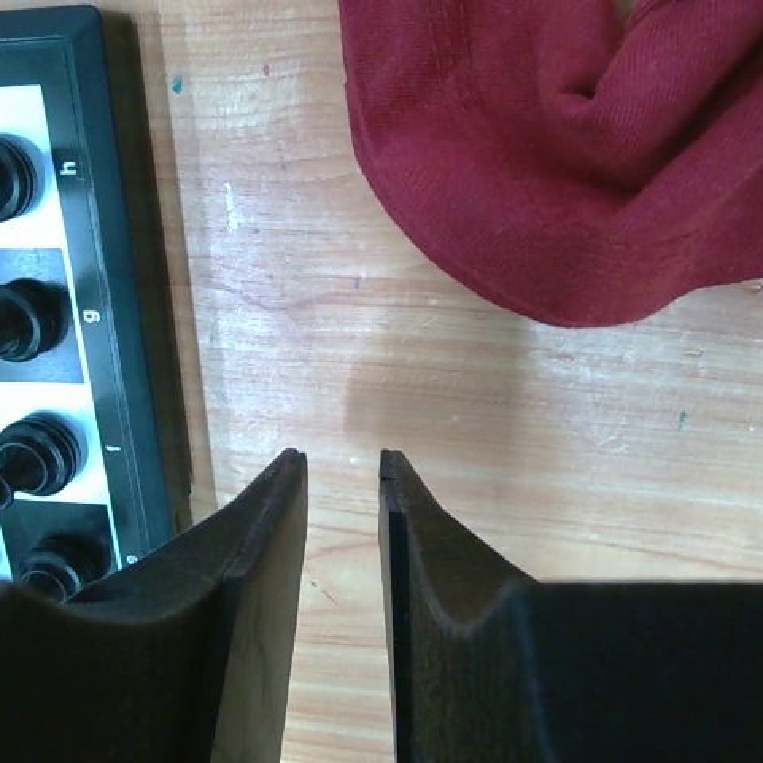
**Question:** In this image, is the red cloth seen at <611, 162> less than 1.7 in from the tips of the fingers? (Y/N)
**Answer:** N

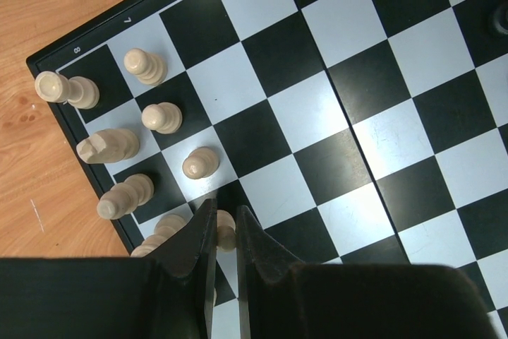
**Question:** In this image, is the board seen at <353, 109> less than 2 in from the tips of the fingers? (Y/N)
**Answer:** N

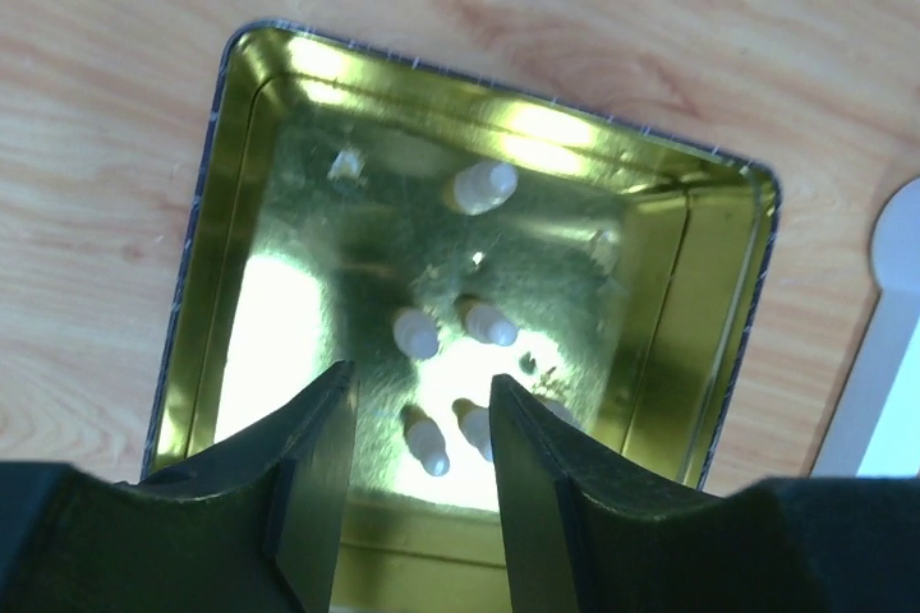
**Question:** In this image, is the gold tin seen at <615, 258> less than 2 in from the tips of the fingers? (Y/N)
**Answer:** N

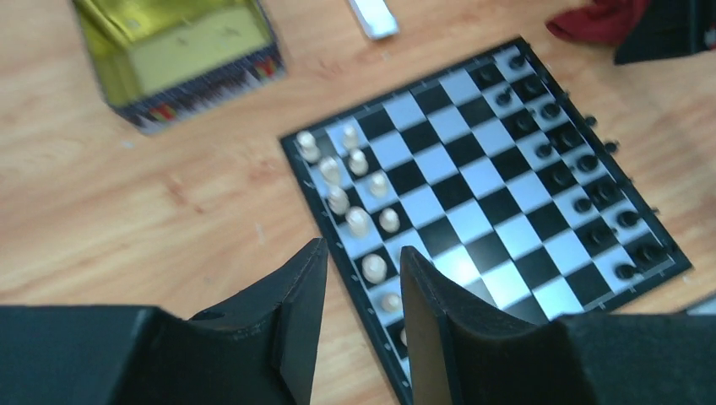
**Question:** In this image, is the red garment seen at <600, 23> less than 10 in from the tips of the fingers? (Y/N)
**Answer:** N

